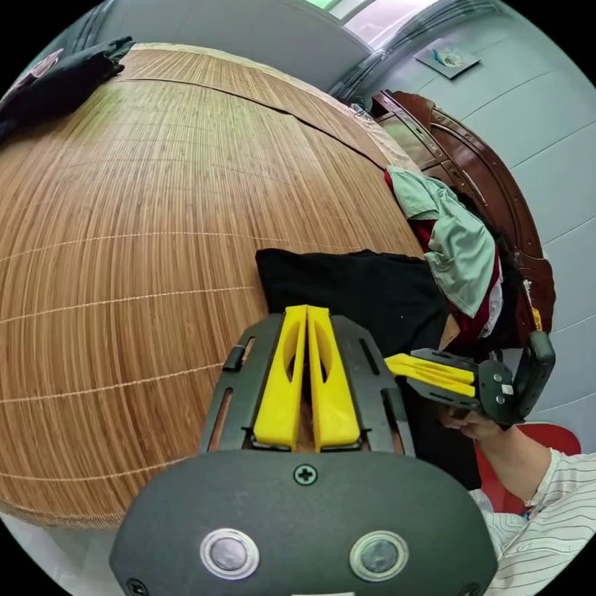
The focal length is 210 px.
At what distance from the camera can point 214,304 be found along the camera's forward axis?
172 millimetres

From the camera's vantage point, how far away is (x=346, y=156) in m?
0.528

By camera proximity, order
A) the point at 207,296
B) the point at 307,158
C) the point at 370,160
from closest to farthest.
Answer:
the point at 207,296
the point at 307,158
the point at 370,160

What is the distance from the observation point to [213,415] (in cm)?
6.3

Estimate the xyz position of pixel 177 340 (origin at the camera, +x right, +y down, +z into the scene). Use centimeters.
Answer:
(-9.3, 3.1, 14.4)

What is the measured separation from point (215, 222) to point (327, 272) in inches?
5.52

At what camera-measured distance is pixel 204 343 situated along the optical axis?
15.4 centimetres

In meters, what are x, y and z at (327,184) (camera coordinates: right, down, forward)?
(0.058, -0.228, 0.382)

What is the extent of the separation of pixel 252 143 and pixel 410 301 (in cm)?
39.5

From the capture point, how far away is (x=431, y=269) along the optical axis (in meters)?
0.546

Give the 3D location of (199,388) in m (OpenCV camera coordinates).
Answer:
(-0.075, 0.067, 0.138)

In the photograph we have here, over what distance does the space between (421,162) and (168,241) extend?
59.46 inches

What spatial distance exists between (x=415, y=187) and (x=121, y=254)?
30.63 inches

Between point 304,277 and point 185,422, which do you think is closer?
point 185,422

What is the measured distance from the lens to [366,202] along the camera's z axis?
45.5cm

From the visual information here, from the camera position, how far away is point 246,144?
0.295 metres

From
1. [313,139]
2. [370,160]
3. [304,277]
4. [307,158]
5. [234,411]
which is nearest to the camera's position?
[234,411]

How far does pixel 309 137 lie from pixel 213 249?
1.479ft

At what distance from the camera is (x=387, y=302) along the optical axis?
0.295m

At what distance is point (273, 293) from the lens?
0.196 meters

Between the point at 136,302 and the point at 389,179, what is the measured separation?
80.3 centimetres

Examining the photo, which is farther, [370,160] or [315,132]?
[370,160]

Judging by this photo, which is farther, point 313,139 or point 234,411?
point 313,139
